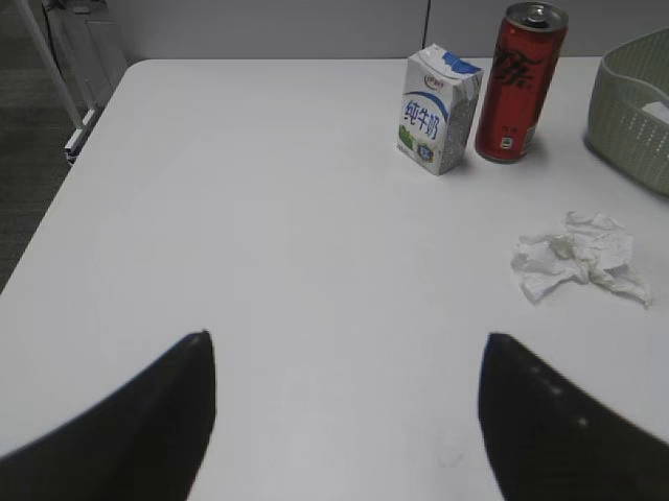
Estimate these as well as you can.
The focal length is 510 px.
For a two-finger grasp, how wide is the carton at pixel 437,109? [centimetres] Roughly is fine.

About 7 centimetres

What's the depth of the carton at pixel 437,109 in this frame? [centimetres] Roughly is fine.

About 48 centimetres

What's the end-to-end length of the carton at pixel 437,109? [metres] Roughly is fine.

About 0.11 metres

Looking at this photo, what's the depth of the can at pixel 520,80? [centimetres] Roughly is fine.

About 46 centimetres

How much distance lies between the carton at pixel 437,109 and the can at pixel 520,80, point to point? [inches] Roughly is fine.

About 3 inches

